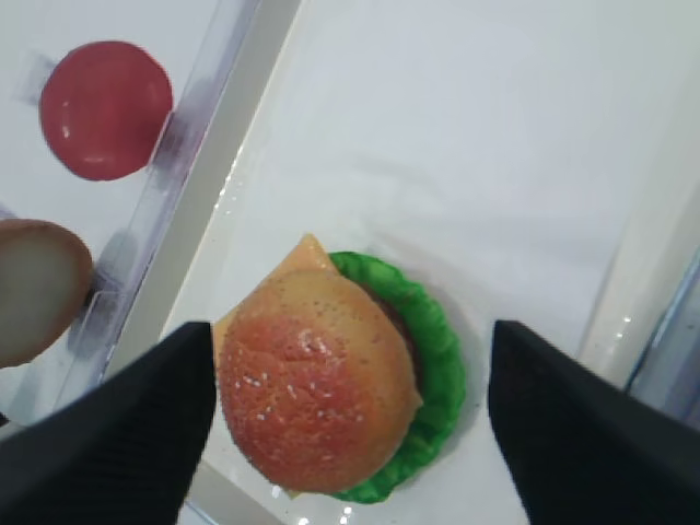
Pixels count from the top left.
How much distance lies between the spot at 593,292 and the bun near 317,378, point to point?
13.7 cm
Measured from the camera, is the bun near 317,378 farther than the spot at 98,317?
No
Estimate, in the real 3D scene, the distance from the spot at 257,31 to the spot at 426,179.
13.1 cm
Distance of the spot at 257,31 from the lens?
30.8 cm
